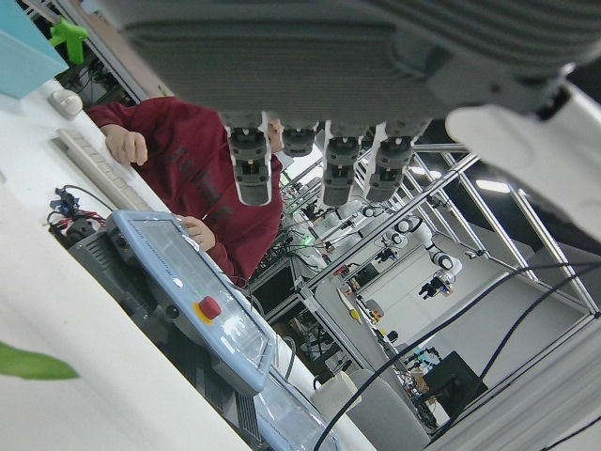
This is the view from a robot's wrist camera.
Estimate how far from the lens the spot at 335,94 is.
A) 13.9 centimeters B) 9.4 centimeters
B) 9.4 centimeters
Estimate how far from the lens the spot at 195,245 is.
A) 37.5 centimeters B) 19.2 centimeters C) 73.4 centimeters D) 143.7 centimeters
C) 73.4 centimeters
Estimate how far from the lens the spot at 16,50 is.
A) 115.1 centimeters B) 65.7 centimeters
B) 65.7 centimeters
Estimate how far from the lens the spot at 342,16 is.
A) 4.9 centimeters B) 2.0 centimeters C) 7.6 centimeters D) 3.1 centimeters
C) 7.6 centimeters
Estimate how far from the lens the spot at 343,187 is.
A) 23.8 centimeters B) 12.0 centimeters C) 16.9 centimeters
A) 23.8 centimeters
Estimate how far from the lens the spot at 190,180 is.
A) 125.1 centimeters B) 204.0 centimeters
A) 125.1 centimeters
